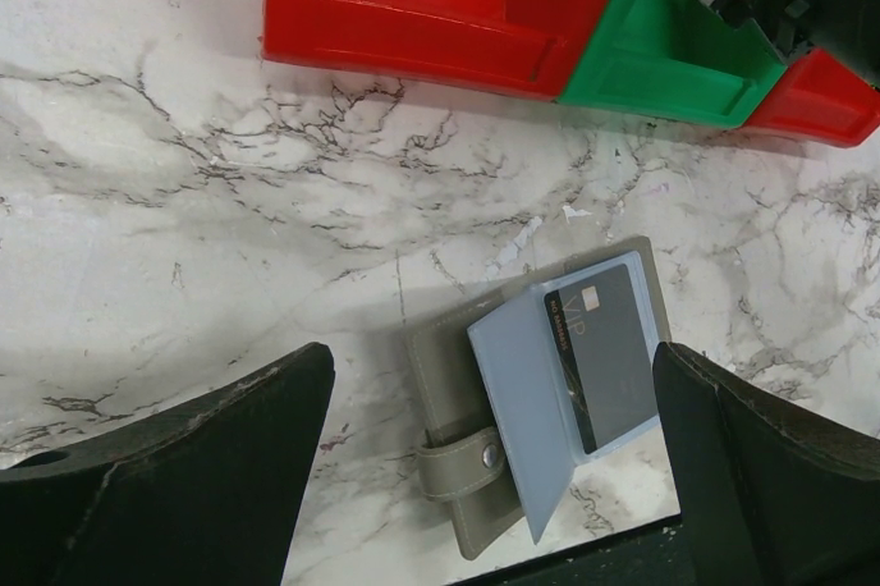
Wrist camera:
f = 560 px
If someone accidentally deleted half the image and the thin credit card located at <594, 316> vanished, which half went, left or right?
right
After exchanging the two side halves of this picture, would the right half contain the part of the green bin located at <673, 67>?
no
